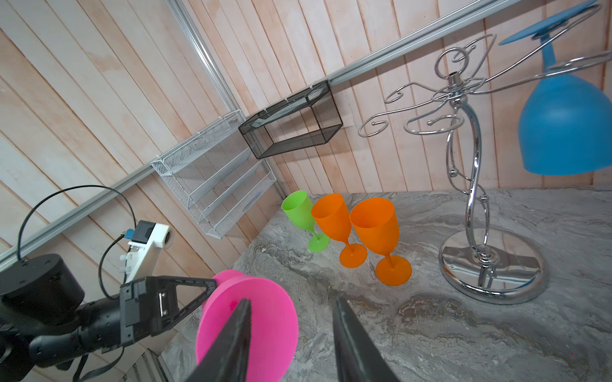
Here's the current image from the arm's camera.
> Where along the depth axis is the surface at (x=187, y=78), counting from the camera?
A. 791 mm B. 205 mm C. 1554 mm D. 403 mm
A
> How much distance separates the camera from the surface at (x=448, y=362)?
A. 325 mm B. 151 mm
A
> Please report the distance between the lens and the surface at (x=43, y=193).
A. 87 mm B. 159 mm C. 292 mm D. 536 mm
D
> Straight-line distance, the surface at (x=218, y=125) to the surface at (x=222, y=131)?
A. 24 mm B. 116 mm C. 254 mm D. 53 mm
A
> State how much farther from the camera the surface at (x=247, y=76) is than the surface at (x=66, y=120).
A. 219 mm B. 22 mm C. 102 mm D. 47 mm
A
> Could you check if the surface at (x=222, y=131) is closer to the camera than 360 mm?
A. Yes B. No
B
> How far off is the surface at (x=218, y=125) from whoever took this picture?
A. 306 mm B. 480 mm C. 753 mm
C
